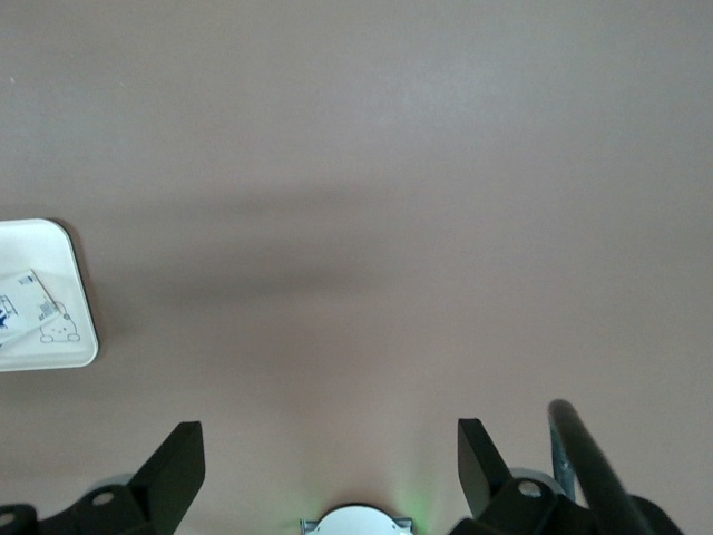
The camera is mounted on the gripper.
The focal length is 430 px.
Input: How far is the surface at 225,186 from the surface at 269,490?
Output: 19.4 inches
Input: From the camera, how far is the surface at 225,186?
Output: 22.0 inches
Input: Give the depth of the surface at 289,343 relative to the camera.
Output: 24.5 inches
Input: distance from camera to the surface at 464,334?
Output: 24.1 inches
